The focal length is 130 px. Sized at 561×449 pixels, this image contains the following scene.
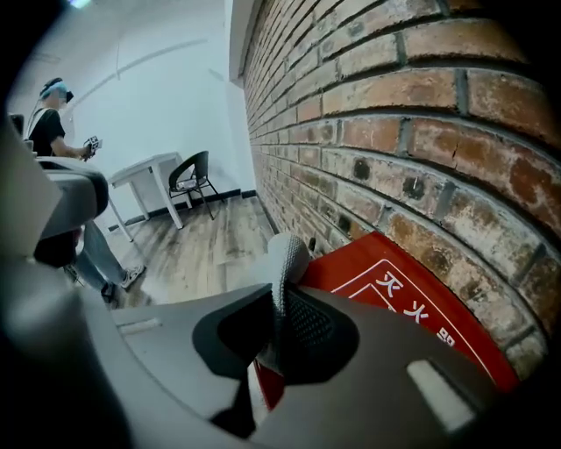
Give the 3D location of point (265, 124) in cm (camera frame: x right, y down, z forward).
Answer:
(-8.1, -52.4, 63.8)

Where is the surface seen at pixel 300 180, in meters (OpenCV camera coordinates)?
(0.066, -0.129, 0.417)

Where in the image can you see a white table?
(139, 167)

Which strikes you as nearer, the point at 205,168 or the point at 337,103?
the point at 337,103

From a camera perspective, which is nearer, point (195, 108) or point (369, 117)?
point (369, 117)

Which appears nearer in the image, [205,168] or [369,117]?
[369,117]

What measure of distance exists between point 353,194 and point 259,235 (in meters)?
0.899

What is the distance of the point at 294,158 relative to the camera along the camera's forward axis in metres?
0.421

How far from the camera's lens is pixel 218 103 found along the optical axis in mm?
1142

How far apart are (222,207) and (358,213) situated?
1.589 metres

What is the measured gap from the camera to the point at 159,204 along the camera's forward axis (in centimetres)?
150.3

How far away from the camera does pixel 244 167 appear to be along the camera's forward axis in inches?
60.76

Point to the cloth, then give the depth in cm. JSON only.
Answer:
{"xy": [283, 272], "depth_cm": 9.9}

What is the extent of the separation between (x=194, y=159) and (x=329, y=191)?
1.272 m

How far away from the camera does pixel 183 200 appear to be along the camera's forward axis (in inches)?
62.42

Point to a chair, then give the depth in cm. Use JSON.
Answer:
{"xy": [193, 180], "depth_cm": 120.9}

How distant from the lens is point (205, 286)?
678 mm

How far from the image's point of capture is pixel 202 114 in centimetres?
115.1

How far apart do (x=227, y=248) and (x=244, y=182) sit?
3.237ft

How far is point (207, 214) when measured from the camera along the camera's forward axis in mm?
1433
